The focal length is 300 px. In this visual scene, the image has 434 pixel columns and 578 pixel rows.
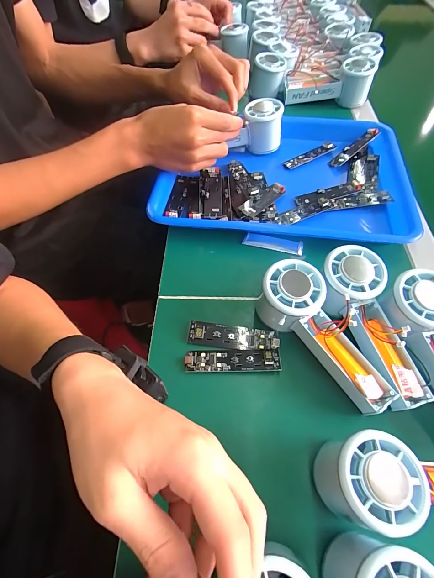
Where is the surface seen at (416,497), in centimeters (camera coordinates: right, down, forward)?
(12.7, 13.3, 18.9)

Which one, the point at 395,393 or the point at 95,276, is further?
the point at 95,276

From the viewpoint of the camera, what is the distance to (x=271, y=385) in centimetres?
28.6

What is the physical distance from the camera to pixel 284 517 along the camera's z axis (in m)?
0.225

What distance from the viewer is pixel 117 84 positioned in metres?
0.478

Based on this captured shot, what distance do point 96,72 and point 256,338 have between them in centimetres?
51.0

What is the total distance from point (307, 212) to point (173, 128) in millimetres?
196

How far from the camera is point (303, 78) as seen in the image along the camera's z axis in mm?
524

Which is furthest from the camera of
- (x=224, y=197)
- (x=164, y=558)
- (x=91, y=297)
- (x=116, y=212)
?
(x=116, y=212)

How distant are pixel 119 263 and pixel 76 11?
0.592 metres

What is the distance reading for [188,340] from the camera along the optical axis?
12.05 inches

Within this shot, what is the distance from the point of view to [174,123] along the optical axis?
1.155 ft

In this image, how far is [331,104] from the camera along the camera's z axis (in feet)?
1.773

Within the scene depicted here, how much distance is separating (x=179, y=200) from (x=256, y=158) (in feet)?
0.501

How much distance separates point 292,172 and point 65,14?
609 mm

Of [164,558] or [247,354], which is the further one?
[247,354]

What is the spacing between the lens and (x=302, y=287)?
269 millimetres

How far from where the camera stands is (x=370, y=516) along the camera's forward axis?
0.594 feet

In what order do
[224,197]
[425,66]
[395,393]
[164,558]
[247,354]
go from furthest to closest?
[425,66] > [224,197] > [247,354] > [395,393] > [164,558]

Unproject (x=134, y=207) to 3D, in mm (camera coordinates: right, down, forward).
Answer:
(-147, -146, 527)

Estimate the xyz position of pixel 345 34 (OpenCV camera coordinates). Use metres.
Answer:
(0.246, -0.489, 0.570)

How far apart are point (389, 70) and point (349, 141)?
5.351ft

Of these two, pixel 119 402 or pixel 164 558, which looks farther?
pixel 119 402
